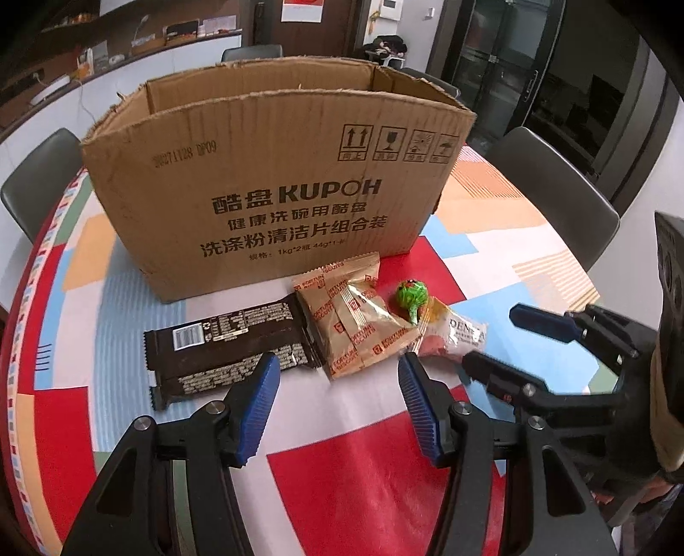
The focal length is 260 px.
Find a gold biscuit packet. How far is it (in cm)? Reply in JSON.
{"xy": [359, 332], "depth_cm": 16.5}
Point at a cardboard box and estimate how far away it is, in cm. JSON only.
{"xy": [248, 170], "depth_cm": 11.7}
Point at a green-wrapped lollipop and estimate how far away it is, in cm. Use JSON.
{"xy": [411, 292], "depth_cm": 19.4}
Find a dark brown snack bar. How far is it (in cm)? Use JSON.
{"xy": [207, 354], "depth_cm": 15.3}
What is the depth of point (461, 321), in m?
0.176
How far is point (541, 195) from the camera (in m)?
0.431
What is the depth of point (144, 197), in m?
0.102
